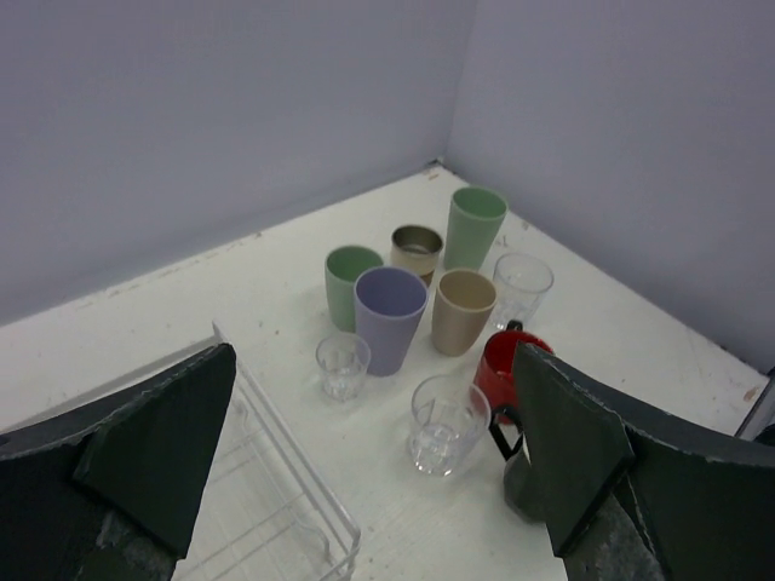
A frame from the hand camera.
Q1. How far must you still advance to be level with the lavender cup, in centimetres?
A1. roughly 31.6 cm

